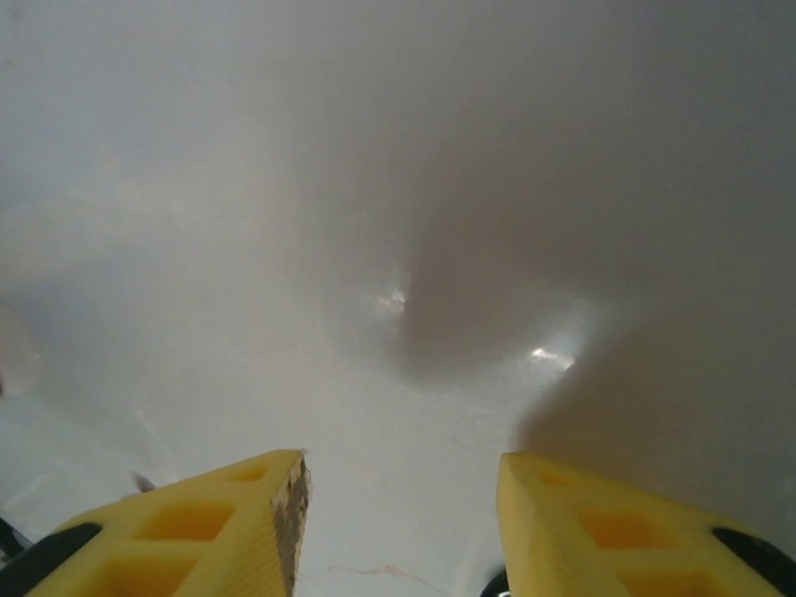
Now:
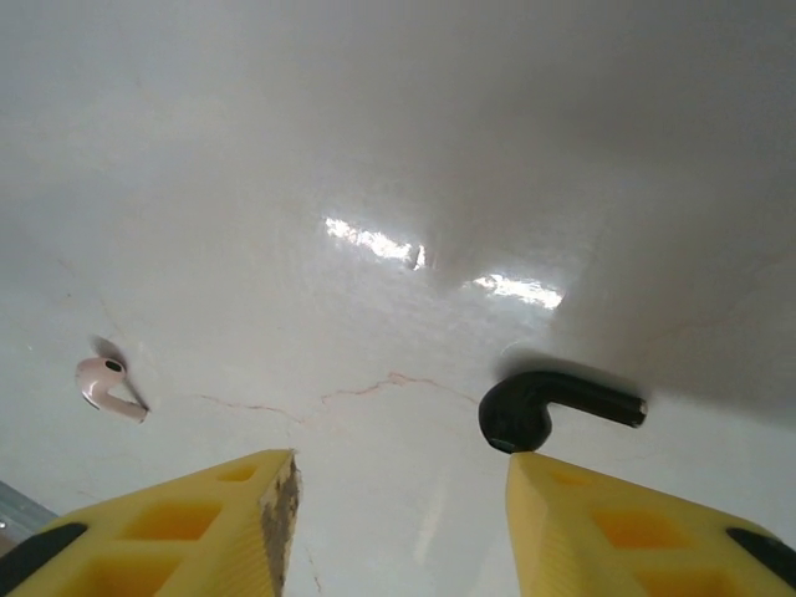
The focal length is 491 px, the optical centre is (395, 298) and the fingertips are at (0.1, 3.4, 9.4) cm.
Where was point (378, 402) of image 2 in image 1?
[378, 584]
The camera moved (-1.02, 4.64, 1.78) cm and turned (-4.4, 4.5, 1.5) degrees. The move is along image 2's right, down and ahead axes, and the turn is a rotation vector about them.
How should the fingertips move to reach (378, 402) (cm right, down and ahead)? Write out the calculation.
In image 1: (378, 584)
Lens distortion: small
Without the rotation = (378, 584) rotated by (4.4, -4.5, -1.5) degrees = (347, 538)
Parallax in y = 538 - 402 = 136 px
Pixels from centre = 538 - 298 = 240 px
Depth = (focal length * move down - pixels from centre * move ahead) / parallax = (491 * 4.64 - 240 * 1.78) / 136 = (2278.24 - 427.2) / 136 = 1851.04 / 136 = 13.6 cm
Right of the camera = (x - centre x) * depth / focal length = (378 - 395) * 13.6 / 491 = -0.5 cm
Down from the camera = (y - centre y) * depth / focal length = (402 - 298) * 13.6 / 491 = 2.9 cm
From the fingertips = (right, down, depth) - fingertips = (-0.5, 2.9, 13.6) - (0.1, 3.4, 9.4) = (-0.6, -0.5, 4.2) cm
Would the fingertips close on that exact spot? no
